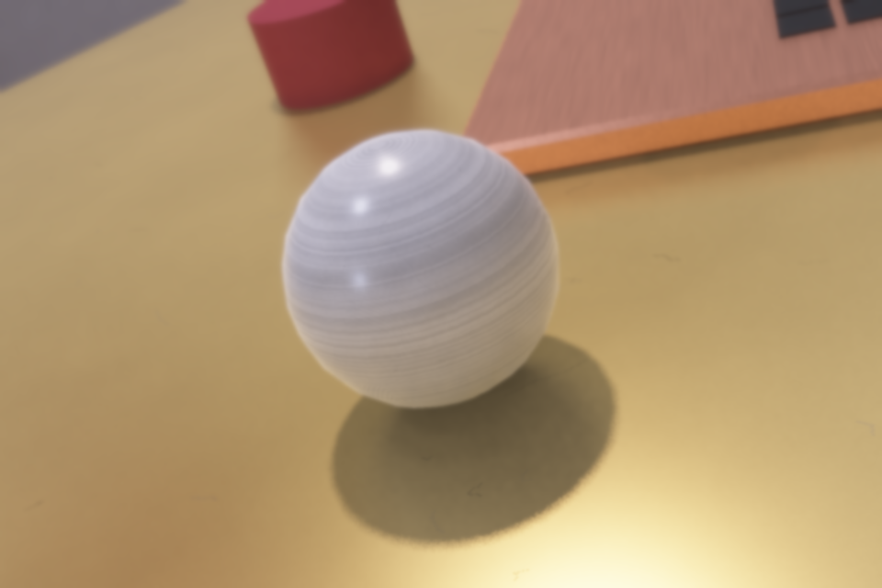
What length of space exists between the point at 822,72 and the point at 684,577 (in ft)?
0.559

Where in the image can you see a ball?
(421,268)

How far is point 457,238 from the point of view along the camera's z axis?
19.9 centimetres

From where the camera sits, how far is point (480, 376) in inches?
8.32

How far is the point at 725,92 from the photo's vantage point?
300 mm

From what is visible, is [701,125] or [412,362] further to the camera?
[701,125]

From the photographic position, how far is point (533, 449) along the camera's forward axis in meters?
0.211

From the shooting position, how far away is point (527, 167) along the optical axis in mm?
316

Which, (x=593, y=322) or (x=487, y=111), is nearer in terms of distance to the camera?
(x=593, y=322)

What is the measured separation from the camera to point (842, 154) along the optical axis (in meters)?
0.276

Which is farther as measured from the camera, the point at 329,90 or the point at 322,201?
the point at 329,90

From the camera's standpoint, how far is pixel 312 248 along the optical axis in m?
0.207

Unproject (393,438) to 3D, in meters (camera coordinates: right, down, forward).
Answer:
(-0.010, 0.030, 0.228)

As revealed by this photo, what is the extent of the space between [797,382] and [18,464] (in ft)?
0.591

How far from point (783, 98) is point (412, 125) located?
0.139 meters

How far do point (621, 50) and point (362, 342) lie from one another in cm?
18.8

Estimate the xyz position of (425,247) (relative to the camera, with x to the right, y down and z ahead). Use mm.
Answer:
(-3, -8, 198)

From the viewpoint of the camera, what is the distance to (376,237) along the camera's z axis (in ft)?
0.654
